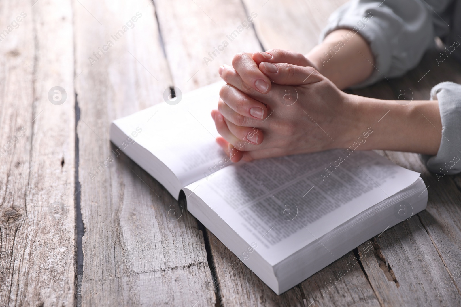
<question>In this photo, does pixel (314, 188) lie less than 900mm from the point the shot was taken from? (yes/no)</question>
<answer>yes</answer>
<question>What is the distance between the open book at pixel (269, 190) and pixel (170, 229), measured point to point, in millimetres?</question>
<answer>86mm</answer>
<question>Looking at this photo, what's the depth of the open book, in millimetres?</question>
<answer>431mm</answer>
